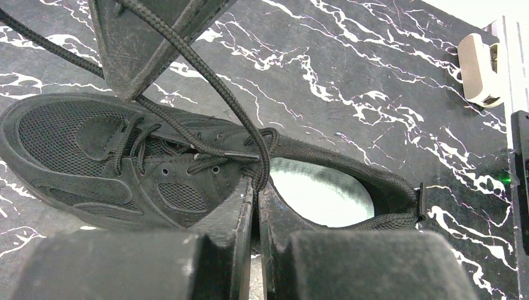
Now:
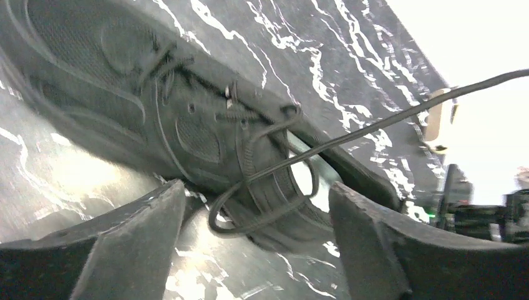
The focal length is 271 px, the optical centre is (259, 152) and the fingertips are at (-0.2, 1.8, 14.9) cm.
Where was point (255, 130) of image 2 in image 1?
[227, 170]
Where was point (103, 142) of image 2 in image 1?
[112, 220]
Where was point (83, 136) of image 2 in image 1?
[98, 219]
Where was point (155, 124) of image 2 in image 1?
[141, 195]
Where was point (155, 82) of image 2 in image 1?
[130, 158]
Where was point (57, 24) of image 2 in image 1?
[43, 140]
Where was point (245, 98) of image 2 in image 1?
[207, 147]
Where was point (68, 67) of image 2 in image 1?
[60, 171]
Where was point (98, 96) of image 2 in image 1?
[90, 186]
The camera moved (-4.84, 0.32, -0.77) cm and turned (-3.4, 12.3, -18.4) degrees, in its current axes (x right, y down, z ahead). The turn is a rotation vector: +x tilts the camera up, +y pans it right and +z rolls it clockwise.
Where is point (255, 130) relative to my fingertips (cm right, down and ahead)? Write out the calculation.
Match in image 1: (227, 170)
Lens distortion: small
Corrected for the turn = (227, 170) rotated by (3.4, -12.3, 18.4) degrees = (165, 133)
Shift in x = 165 − 255 = -90 px
Pixels from centre = 165 − 259 = -94 px
Depth = (focal length × move right − pixels from centre × move ahead) ÷ shift = (271 × (-4.84) − (-94) × (-0.77)) ÷ (-90) = (-1311.64 − 72.38) ÷ (-90) = -1384.02 ÷ (-90) = 15.4 cm
Right of the camera = (x − centre x) × depth ÷ focal length = (255 − 259) × 15.4 ÷ 271 = -0.2 cm
Down from the camera = (y − centre y) × depth ÷ focal length = (130 − 152) × 15.4 ÷ 271 = -1.3 cm
From the fingertips = (right, down, depth) − fingertips = (-0.2, -1.3, 15.4) − (-0.2, 1.8, 14.9) = (0.0, -3.1, 0.5) cm
Would the fingertips close on that exact spot? no
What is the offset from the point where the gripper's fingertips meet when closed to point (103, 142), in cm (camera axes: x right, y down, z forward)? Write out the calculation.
Match in image 1: (112, 220)
Lens distortion: small
Corrected for the turn = (112, 220) rotated by (3.4, -12.3, 18.4) degrees = (13, 146)
Shift in x = 13 − 103 = -90 px
Pixels from centre = 13 − 259 = -246 px
Depth = (focal length × move right − pixels from centre × move ahead) ÷ shift = (271 × (-4.84) − (-246) × (-0.77)) ÷ (-90) = (-1311.64 − 189.42) ÷ (-90) = -1501.06 ÷ (-90) = 16.7 cm
Right of the camera ≈ -9.8 cm
Down from the camera ≈ -0.6 cm
From the fingertips = (right, down, depth) − fingertips = (-9.8, -0.6, 16.7) − (-0.2, 1.8, 14.9) = (-9.6, -2.4, 1.8) cm
Would the fingertips close on that exact spot? no
